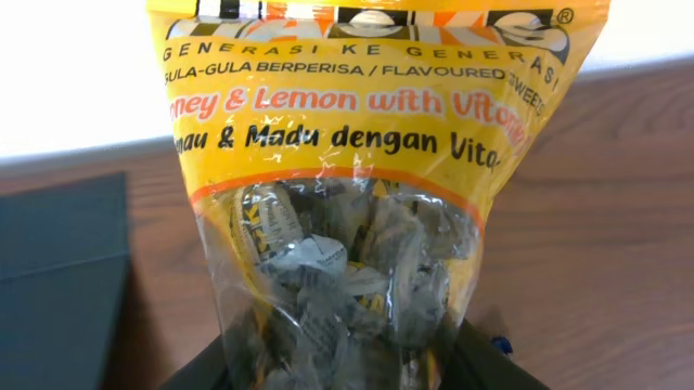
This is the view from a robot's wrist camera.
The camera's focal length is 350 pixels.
Seen from the camera, point <524, 245> lies at a depth of 31.4 centimeters.
Of the two, point <140, 82> and point <561, 103>, the farther is point <561, 103>.
The distance from point <524, 245> to point <176, 340> is 31.7 centimeters.
Point <81, 126> has a depth from the camera of 31.5 centimeters.
The depth of point <671, 290> is 30.2 centimeters.
In camera coordinates, point <672, 131> has a depth of 33.8 centimeters.
The 3D distance between point <561, 103> and point <81, 126> comes to 45.6 centimeters.
